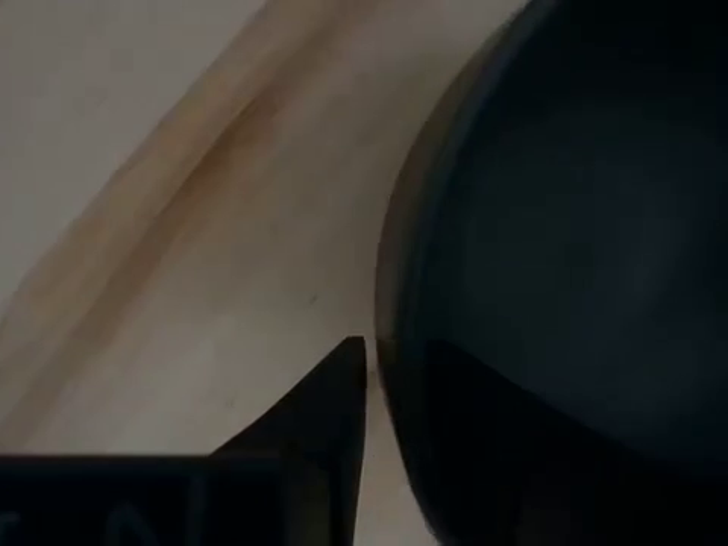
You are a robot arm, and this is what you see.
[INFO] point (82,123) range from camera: 12 centimetres
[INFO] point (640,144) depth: 13 centimetres
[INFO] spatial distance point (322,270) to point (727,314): 12 centimetres
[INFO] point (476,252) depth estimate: 13 centimetres
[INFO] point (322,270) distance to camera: 15 centimetres
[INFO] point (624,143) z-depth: 13 centimetres
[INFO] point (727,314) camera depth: 14 centimetres
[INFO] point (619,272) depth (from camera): 14 centimetres
